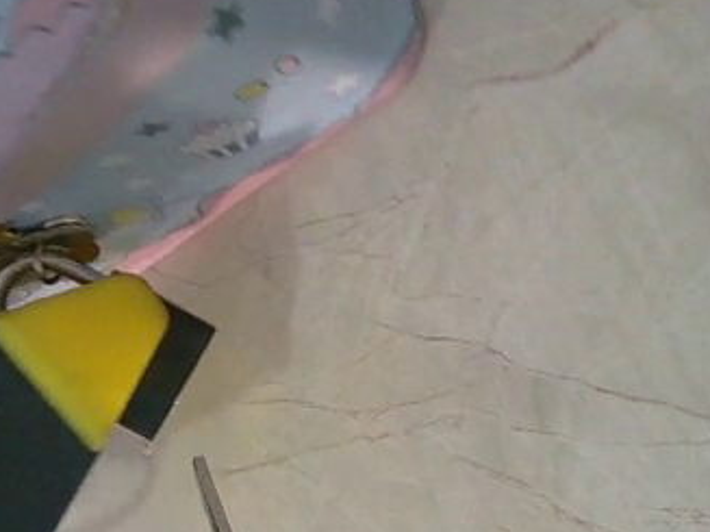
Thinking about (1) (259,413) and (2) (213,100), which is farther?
(1) (259,413)

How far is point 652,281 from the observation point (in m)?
0.150

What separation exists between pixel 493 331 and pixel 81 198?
0.294ft

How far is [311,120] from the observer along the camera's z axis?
0.593 ft

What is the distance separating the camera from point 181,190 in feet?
0.637

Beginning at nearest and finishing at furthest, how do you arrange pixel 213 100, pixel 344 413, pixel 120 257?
pixel 213 100, pixel 344 413, pixel 120 257

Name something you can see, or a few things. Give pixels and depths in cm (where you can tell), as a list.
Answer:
- pale blue-grey cartoon box (40, 33): 13.7 cm
- small metal key (224, 528)

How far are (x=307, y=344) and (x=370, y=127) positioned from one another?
0.052m

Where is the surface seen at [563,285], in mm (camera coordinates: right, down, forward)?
(37, 4, 160)

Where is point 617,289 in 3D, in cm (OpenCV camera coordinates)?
(4.5, 0.4, 15.4)

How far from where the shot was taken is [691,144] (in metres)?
0.146

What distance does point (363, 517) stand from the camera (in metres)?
0.192

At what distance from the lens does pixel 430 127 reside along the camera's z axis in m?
0.178

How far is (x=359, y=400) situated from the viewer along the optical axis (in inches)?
7.54

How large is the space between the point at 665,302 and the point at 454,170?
4.8cm

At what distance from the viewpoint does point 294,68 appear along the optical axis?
15.7cm

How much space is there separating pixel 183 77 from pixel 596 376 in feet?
0.293

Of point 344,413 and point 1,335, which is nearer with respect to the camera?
point 1,335
